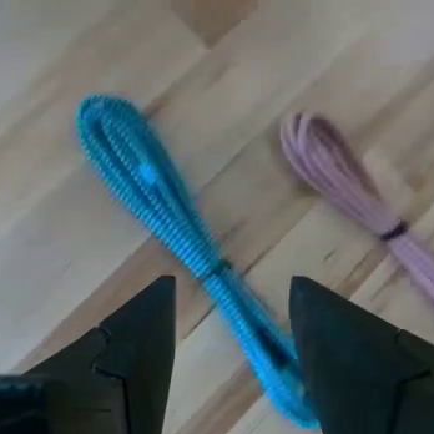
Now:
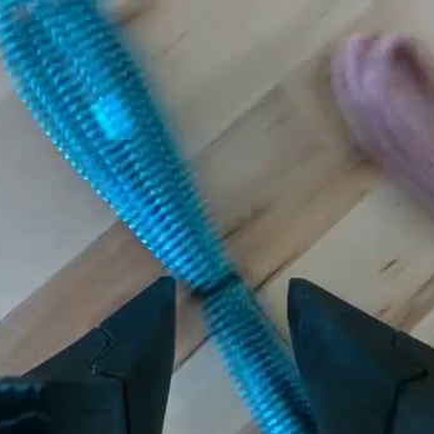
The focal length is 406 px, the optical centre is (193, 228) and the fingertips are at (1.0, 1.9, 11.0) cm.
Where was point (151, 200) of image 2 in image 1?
[174, 220]
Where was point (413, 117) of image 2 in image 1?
[333, 161]
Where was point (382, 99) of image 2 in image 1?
[310, 152]
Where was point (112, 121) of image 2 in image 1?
[151, 175]
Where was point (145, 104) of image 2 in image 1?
[167, 163]
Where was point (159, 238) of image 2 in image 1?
[177, 244]
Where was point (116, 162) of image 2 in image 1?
[153, 199]
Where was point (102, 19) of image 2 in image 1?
[141, 115]
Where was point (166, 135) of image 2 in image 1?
[181, 181]
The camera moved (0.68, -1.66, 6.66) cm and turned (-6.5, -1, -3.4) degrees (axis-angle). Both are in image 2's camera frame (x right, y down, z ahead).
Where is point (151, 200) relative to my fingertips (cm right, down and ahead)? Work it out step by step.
Match in image 1: (174, 220)
Lens distortion: small
With the camera's turn undone = (174, 220) rotated by (6.5, 1, 3.4) degrees = (183, 173)
Disparity in x = 183 - 151 = 32 px
Pixels from centre = 183 - 193 = -10 px
Depth = (focal length * move right - pixels from centre * move ahead) / disparity = (406 * 0.68 - (-10) * 6.66) / 32 = (276.08 - (-66.6)) / 32 = 342.68 / 32 = 10.7 cm
Right of the camera = (x - centre x) * depth / focal length = (151 - 193) * 10.7 / 406 = -1.1 cm
Down from the camera = (y - centre y) * depth / focal length = (200 - 228) * 10.7 / 406 = -0.7 cm
Offset = (right, down, depth) - fingertips = (-1.1, -0.7, 10.7) - (1.0, 1.9, 11.0) = (-2.1, -2.6, -0.3) cm
Between the fingers? no
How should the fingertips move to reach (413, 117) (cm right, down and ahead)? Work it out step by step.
Match in image 1: (333, 161)
Lens distortion: small
With the camera's turn undone = (333, 161) rotated by (6.5, 1, 3.4) degrees = (350, 121)
Disparity in x = 350 - 413 = -63 px
Pixels from centre = 350 - 193 = 157 px
Depth = (focal length * move right - pixels from centre * move ahead) / disparity = (406 * 0.68 - 157 * 6.66) / (-63) = (276.08 - 1045.62) / (-63) = -769.54 / (-63) = 12.2 cm
Right of the camera = (x - centre x) * depth / focal length = (413 - 193) * 12.2 / 406 = 6.6 cm
Down from the camera = (y - centre y) * depth / focal length = (117 - 228) * 12.2 / 406 = -3.3 cm
Offset = (right, down, depth) - fingertips = (6.6, -3.3, 12.2) - (1.0, 1.9, 11.0) = (5.6, -5.2, 1.2) cm
Between the fingers? no
